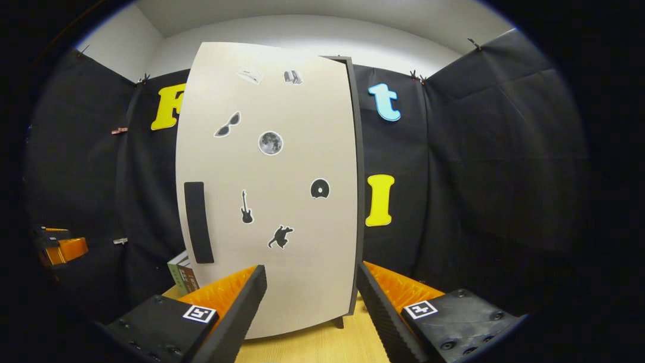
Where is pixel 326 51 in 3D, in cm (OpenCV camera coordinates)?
(4.6, -94.9, 96.9)

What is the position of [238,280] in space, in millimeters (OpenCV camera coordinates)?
(-57, 80, 108)

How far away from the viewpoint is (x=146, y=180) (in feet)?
1.780

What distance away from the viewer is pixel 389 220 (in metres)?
1.015

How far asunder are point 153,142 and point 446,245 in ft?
5.243

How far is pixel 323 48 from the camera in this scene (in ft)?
3.164

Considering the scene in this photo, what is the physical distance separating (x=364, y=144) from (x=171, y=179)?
93.0 centimetres

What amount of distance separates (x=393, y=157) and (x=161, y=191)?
114.1cm

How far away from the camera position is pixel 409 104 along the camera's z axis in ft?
3.379

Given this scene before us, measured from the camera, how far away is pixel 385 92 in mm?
989

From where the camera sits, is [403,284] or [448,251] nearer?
[403,284]

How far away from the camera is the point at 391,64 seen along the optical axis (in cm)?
106.0

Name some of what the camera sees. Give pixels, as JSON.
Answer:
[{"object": "table", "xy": [334, 350]}, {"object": "handle", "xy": [198, 221]}, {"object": "books", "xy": [182, 273]}, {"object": "door", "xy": [281, 200]}]

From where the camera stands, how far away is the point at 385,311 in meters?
0.076

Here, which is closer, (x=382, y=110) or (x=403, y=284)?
(x=403, y=284)

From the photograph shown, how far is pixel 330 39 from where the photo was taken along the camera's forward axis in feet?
3.229

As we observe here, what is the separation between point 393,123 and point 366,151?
270 mm

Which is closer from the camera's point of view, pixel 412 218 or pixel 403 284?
pixel 403 284
